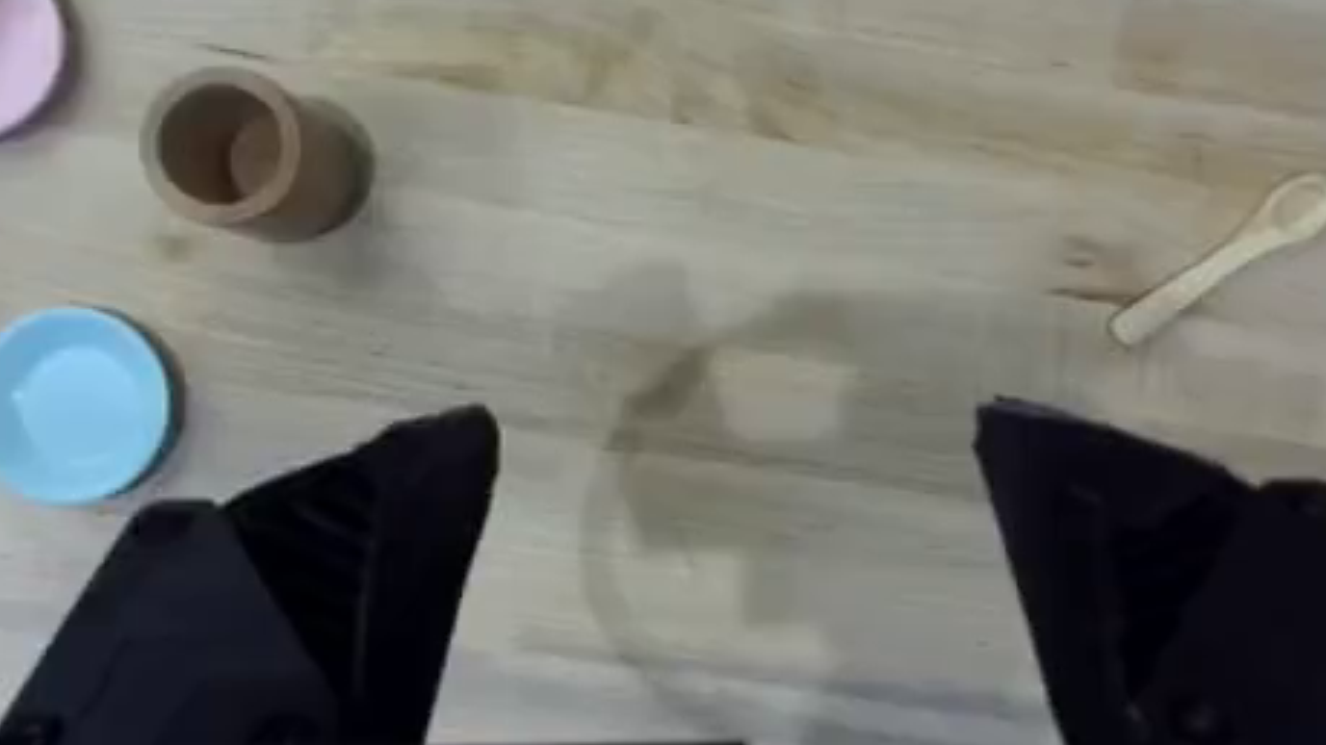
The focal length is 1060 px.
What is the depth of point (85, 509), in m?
0.43
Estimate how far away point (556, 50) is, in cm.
44.0
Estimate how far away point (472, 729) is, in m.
0.44
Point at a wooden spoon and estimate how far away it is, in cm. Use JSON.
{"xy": [1298, 209], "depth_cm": 44.4}
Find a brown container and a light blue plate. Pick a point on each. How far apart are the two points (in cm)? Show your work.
Brown container: at (249, 160), depth: about 42.3 cm
Light blue plate: at (70, 379), depth: about 42.9 cm
Gap across the image: about 11.6 cm
Depth gap = 42.9 - 42.3 = 0.6 cm
Straight-line distance = sqrt(gap across the image^2 + depth gap^2) = sqrt(11.6^2 + 0.6^2) = 11.6 cm
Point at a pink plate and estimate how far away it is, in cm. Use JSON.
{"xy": [1, 67], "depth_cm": 42.9}
